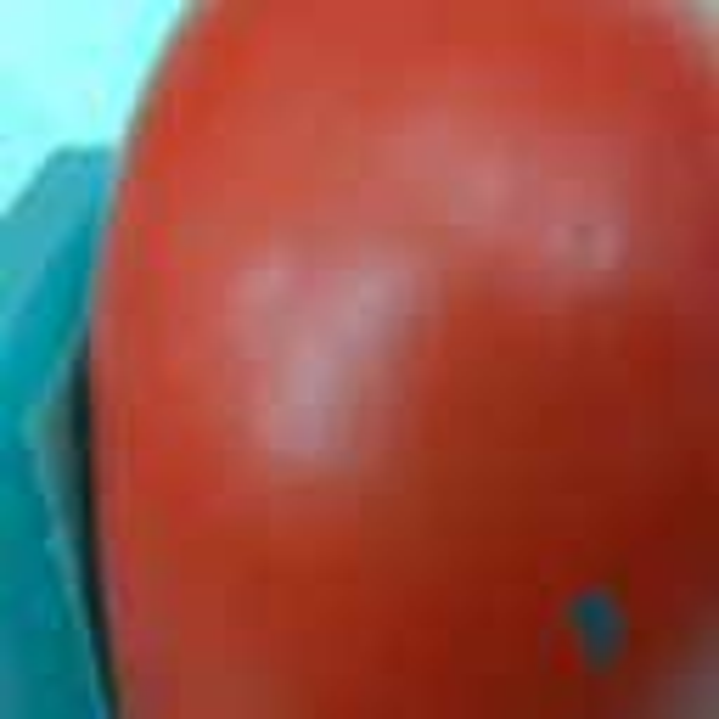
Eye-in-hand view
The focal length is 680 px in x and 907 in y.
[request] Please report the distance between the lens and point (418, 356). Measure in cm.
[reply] about 4.6cm
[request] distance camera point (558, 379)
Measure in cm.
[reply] about 4.6cm
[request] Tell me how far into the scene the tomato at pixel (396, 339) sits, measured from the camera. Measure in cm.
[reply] about 4.6cm
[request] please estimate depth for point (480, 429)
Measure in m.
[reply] about 0.046m
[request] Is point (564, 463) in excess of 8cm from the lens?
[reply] no
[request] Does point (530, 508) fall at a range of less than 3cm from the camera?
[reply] no
